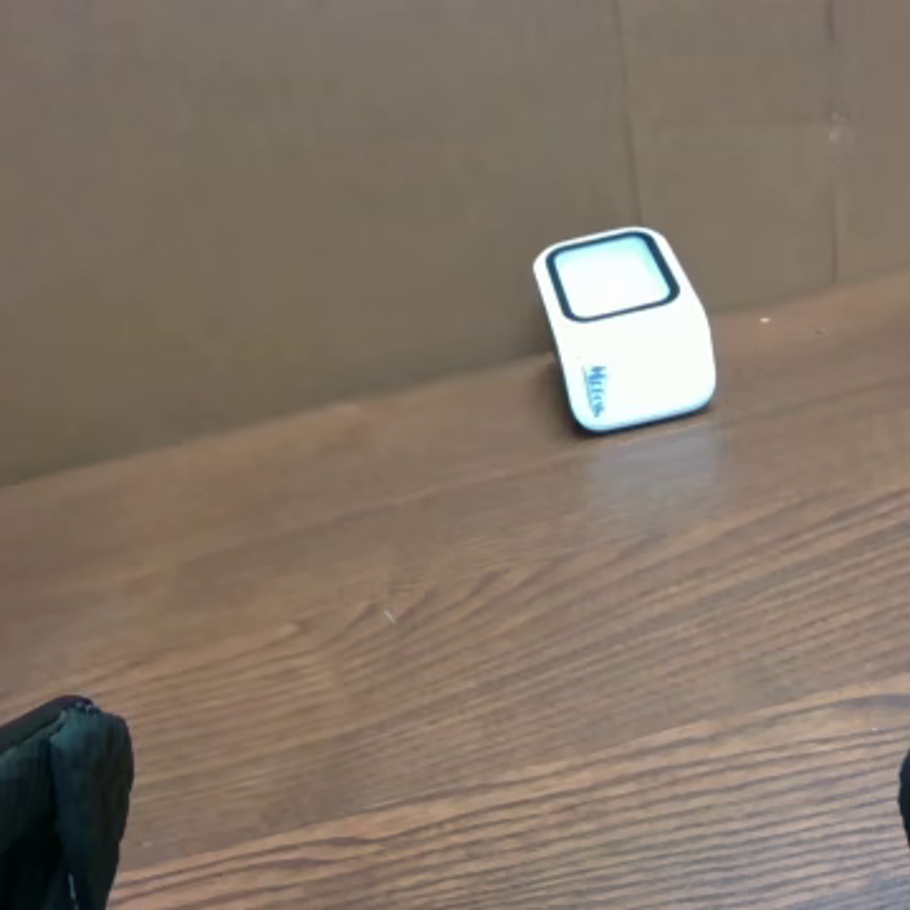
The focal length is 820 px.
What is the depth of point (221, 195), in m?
0.573
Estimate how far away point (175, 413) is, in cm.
64.9
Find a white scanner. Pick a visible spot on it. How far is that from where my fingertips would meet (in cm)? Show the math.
Where the fingertips would meet: pixel (502, 748), depth ≈ 9.5 cm
White scanner: pixel (625, 314), depth ≈ 48.8 cm
Ahead = object depth - fingertip depth = 48.8 - 9.5 = 39.3 cm
Right of the fingertips ≈ 6.9 cm
Down from the fingertips ≈ -11.9 cm
Straight-line distance = √(ahead² + right² + down²) = √(39.3² + 6.9² + (-11.9)²) = 41.6 cm
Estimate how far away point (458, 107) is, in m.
0.555
